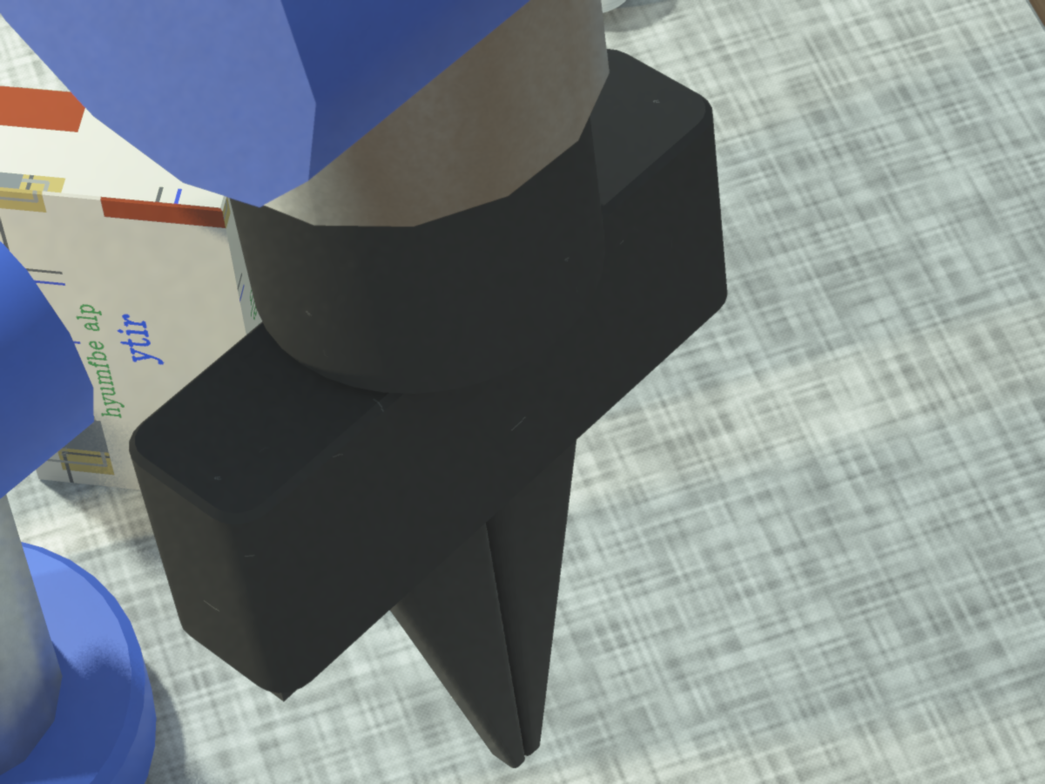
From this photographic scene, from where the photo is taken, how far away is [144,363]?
3.724 ft

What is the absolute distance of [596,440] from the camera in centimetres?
120.4

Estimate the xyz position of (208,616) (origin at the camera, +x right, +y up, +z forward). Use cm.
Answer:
(-6.0, -4.3, 63.7)

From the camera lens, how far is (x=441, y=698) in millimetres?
1144

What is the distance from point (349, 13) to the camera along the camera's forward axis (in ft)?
1.630

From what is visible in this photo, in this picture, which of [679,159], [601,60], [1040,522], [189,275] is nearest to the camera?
[601,60]

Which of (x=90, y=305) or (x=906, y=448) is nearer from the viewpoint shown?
(x=90, y=305)

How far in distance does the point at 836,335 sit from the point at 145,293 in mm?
269

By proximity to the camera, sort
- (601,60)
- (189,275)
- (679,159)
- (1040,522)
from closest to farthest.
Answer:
(601,60) → (679,159) → (189,275) → (1040,522)

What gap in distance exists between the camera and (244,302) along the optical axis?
1.104 m

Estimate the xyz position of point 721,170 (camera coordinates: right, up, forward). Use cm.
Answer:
(7.6, 8.4, 127.5)

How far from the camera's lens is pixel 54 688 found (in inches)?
43.45

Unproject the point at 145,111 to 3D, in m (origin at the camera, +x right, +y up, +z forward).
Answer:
(-0.062, 0.046, 0.548)

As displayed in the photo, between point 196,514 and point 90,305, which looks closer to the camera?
point 196,514

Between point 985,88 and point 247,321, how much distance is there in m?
0.338

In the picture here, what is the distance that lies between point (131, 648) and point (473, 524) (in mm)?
482

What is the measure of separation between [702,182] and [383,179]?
116 millimetres

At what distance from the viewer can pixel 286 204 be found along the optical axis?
1.881 ft

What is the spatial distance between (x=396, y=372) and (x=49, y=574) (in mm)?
554

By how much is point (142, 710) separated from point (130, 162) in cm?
18.3

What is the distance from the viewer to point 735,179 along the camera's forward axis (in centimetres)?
127.2

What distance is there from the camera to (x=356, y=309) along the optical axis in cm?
59.6

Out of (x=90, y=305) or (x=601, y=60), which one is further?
(x=90, y=305)
